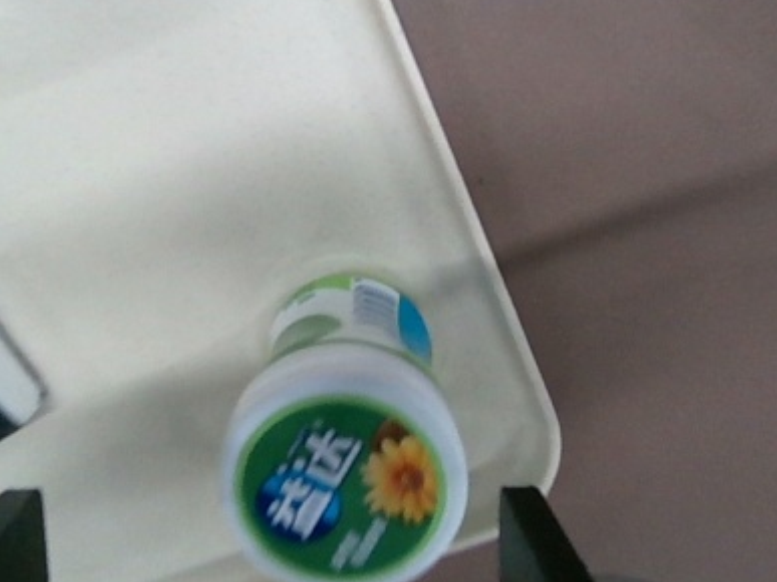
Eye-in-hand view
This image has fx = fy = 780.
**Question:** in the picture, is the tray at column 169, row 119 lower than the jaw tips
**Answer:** No.

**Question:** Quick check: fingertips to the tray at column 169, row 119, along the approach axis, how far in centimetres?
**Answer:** 8.8cm.

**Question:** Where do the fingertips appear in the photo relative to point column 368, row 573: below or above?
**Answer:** Above.

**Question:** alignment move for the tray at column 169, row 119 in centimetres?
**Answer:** Left by 3.8cm / up by 7.6cm.

